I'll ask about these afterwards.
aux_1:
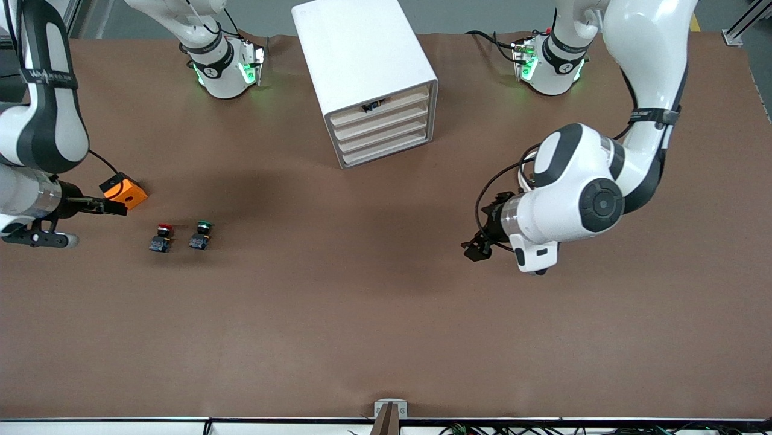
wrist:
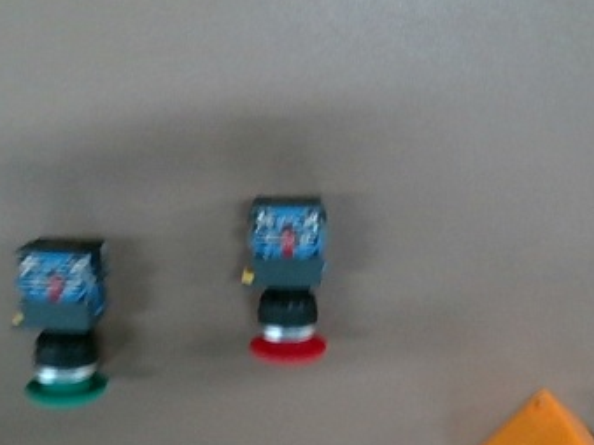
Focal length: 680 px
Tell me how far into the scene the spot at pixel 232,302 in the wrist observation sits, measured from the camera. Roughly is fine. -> about 0.35 meters
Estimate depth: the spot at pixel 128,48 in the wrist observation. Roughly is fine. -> about 0.32 meters
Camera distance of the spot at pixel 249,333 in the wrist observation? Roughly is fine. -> about 0.36 meters
